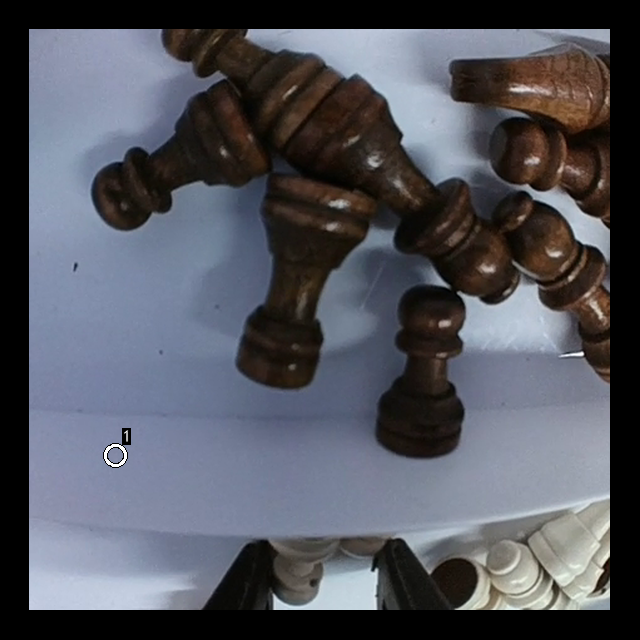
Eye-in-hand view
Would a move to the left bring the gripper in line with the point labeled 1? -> yes
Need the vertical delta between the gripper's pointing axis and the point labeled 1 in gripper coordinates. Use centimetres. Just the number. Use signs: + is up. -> 3.9
